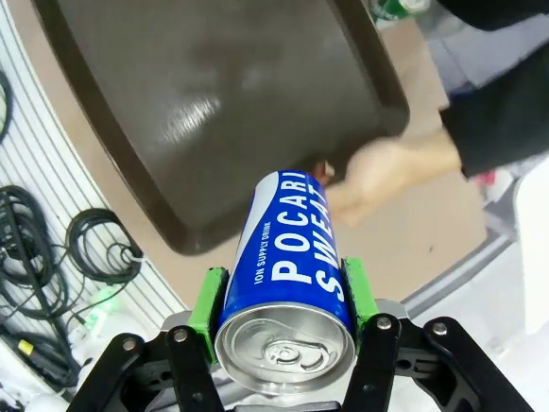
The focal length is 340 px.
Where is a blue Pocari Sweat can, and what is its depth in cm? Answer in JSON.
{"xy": [284, 338], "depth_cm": 10.8}
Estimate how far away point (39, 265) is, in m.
0.607
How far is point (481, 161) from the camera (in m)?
0.301
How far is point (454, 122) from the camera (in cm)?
30.3
